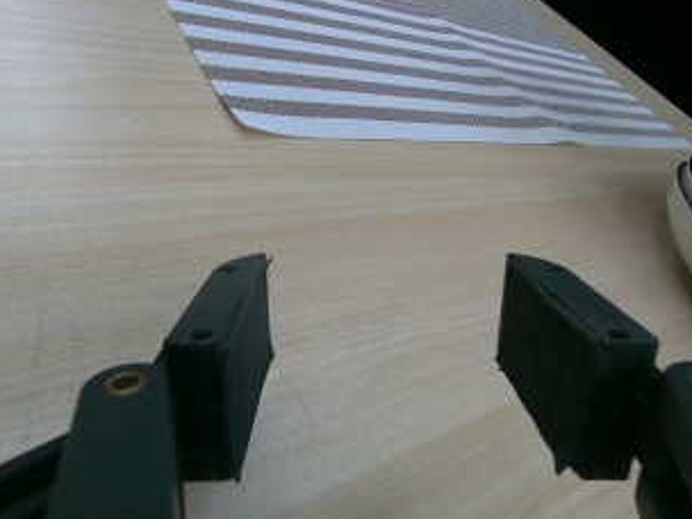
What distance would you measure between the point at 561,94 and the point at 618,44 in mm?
329

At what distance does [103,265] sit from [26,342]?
2.8 centimetres

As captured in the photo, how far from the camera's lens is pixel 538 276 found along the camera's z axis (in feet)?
0.289

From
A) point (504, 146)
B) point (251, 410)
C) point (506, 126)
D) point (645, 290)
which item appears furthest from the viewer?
point (506, 126)

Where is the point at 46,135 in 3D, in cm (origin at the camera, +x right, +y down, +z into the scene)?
(-9.2, -3.8, 15.2)

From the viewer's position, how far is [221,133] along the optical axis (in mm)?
187

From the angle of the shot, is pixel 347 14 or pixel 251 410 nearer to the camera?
pixel 251 410

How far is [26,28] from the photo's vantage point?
0.182 m

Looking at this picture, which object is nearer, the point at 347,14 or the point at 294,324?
the point at 294,324

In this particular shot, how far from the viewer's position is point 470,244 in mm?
204

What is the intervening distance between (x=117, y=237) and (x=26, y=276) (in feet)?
0.082

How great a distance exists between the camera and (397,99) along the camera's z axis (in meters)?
0.266

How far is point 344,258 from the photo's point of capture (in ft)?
0.554

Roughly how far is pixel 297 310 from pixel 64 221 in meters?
0.068

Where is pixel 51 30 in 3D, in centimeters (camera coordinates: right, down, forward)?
(-11.2, -8.7, 18.6)

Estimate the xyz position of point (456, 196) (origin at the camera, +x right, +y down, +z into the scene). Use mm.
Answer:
(50, -28, 225)

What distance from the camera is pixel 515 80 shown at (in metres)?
0.362

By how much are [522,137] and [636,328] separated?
0.825 feet

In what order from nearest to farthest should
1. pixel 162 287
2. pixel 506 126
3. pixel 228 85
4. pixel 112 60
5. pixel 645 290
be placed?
1. pixel 162 287
2. pixel 112 60
3. pixel 228 85
4. pixel 645 290
5. pixel 506 126

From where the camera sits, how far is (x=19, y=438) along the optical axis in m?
0.098

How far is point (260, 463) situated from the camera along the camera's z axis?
0.114 meters

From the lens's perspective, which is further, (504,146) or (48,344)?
(504,146)

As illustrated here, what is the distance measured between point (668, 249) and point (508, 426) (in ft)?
0.643
